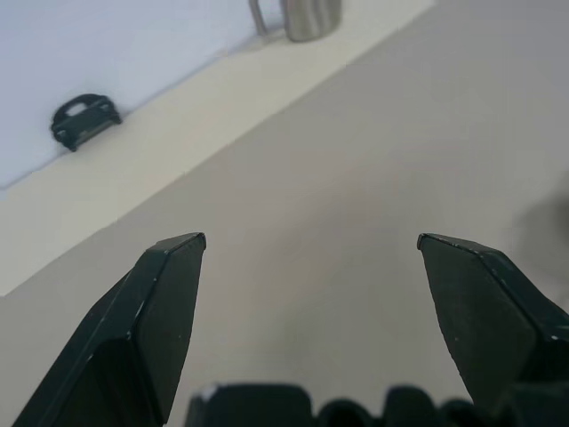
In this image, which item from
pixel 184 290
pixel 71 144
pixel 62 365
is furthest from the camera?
pixel 71 144

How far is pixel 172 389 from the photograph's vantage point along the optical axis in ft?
0.231

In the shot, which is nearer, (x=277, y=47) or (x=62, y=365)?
(x=62, y=365)

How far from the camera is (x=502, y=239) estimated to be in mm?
191

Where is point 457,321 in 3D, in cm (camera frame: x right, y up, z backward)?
(4.0, -2.5, -8.2)

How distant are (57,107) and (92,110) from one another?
0.059 metres

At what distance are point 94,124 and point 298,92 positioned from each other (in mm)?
295

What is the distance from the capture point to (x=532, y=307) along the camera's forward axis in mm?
62

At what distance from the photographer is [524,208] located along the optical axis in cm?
20.2

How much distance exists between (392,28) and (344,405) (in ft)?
1.544

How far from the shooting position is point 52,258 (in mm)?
333

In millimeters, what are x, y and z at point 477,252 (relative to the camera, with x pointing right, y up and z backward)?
(42, -8, -76)

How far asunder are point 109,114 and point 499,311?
0.537 meters

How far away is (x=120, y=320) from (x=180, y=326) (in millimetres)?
19

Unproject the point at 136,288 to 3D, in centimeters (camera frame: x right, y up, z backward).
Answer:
(-2.8, -1.4, -6.7)

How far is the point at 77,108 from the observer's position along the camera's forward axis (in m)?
0.488

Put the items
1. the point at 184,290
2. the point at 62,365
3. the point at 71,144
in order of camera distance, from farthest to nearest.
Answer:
1. the point at 71,144
2. the point at 184,290
3. the point at 62,365

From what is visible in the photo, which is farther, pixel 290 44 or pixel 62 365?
pixel 290 44

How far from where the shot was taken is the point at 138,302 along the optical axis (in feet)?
0.208

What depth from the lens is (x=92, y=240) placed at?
333mm

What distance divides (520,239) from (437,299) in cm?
12.9

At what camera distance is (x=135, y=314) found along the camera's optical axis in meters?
0.061

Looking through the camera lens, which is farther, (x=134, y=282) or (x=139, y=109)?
(x=139, y=109)
